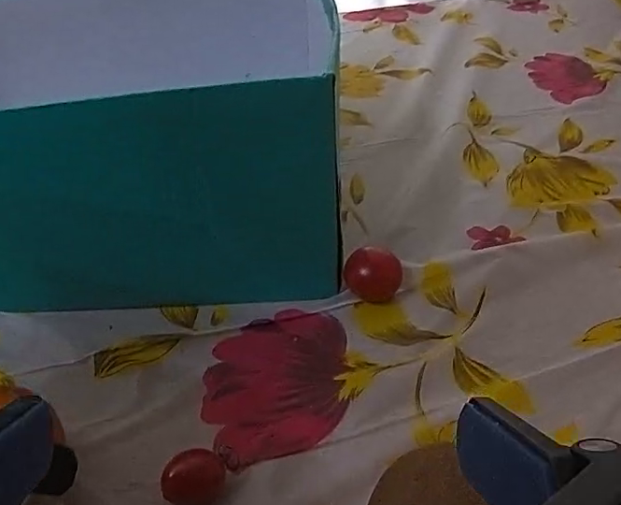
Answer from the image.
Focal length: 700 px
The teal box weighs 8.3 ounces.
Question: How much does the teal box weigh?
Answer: 8.3 ounces

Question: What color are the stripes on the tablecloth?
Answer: The tablecloth isn't striped; it has a floral pattern.

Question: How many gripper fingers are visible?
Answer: Two gripper fingers are visible.

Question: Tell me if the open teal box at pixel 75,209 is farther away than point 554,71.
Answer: no

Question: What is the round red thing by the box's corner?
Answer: It looks like a small tomato.

